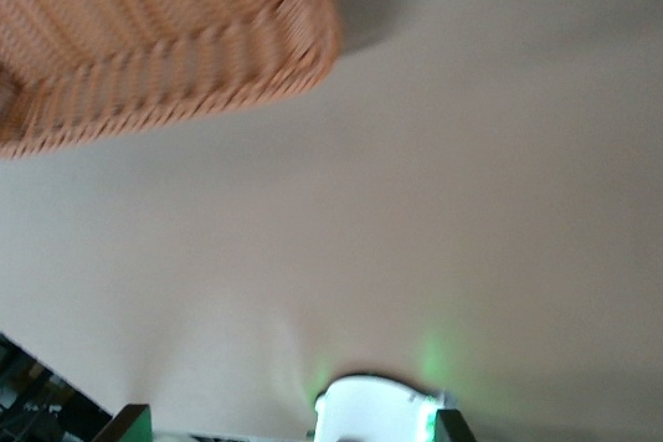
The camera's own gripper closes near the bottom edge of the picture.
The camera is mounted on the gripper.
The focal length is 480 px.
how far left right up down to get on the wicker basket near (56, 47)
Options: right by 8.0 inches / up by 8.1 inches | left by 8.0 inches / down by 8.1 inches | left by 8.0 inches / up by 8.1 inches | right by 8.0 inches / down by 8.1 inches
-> left by 8.0 inches / up by 8.1 inches
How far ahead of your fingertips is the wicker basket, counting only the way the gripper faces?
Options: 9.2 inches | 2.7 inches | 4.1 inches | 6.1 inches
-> 9.2 inches
